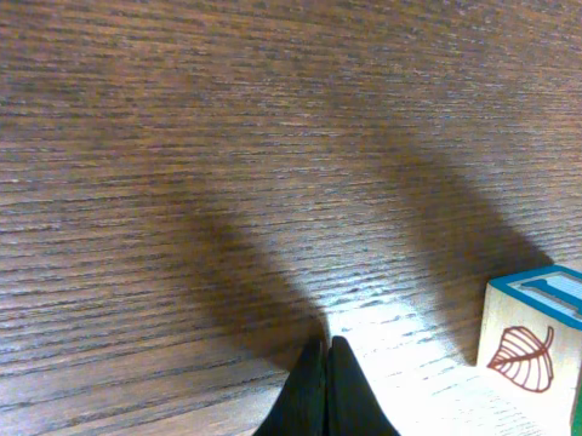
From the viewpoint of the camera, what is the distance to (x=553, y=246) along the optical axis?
114 millimetres

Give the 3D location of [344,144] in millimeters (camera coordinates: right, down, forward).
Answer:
(12, -16, 86)

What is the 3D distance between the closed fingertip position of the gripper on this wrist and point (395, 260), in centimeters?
2.9

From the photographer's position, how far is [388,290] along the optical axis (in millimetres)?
99

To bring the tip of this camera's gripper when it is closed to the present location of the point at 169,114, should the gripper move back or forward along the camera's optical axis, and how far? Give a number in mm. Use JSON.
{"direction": "back", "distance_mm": 19}

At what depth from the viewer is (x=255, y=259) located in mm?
87

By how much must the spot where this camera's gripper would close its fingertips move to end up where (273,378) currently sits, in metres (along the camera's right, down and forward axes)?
(-0.013, 0.005, 0.001)

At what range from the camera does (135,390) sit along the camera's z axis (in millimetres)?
87

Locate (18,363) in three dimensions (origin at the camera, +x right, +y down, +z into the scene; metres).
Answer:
(-0.051, 0.028, 0.079)

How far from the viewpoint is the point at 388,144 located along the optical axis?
3.52 inches

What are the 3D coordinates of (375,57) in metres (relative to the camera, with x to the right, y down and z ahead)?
(0.018, -0.035, 0.083)

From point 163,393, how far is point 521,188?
0.343ft

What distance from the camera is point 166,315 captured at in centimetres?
8.5

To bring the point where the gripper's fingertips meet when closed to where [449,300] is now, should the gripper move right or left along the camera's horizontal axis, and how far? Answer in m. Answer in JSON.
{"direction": "right", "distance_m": 0.036}

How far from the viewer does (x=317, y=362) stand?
8.0 cm

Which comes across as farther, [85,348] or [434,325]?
[434,325]

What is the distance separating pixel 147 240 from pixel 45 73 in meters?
0.03

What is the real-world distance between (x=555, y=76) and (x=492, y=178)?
32 mm

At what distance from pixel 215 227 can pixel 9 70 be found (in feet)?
0.14

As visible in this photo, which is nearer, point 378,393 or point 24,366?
point 24,366

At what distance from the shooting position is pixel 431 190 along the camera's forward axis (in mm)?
96

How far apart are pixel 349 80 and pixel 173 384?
0.251 ft

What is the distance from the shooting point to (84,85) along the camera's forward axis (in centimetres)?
7.1

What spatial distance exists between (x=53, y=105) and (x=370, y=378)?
9.4 centimetres
